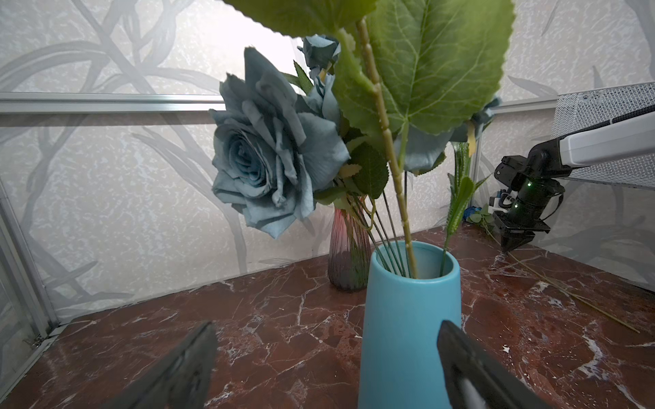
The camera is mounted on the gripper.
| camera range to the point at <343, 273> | 49.4 centimeters. |
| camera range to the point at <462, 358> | 7.7 centimeters. |
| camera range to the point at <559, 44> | 59.7 centimeters. |
